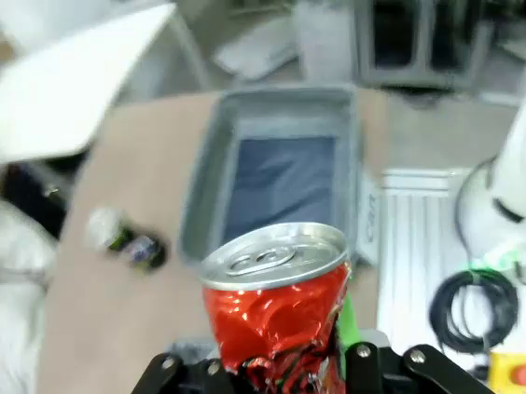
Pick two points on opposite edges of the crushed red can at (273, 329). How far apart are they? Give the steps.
Real span ≈ 4.3 cm
Opposite edges: (214, 332), (334, 326)
Span in the image = √((334 - 214)² + (332 - 326)²) = 120 px
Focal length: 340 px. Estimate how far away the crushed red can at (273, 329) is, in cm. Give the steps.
Distance = focal length · real span / span in the image = 340 · 4.3 / 120 = 12.2 cm
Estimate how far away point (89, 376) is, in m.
0.444
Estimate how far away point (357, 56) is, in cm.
150.6
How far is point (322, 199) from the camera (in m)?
0.495
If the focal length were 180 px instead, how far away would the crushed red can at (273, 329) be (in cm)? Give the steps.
Distance = focal length · real span / span in the image = 180 · 4.3 / 120 = 6.5 cm
